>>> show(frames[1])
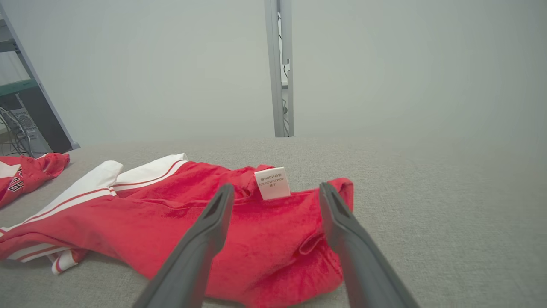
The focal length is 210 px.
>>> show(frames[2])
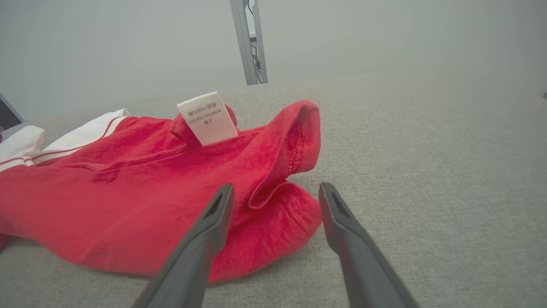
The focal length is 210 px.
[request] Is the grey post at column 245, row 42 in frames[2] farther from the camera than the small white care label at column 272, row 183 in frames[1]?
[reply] Yes.
